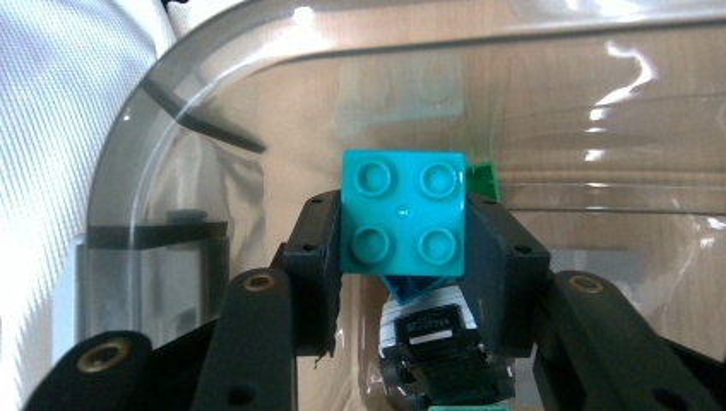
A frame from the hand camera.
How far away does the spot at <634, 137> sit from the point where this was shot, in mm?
Approximately 159 millimetres.
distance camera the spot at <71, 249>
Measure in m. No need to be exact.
Approximately 0.07 metres.
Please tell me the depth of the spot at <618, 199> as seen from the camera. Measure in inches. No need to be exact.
Approximately 6 inches.
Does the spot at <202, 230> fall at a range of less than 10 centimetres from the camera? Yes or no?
Yes.
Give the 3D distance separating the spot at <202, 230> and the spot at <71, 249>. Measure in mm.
Approximately 29 millimetres.
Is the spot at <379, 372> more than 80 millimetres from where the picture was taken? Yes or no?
Yes.
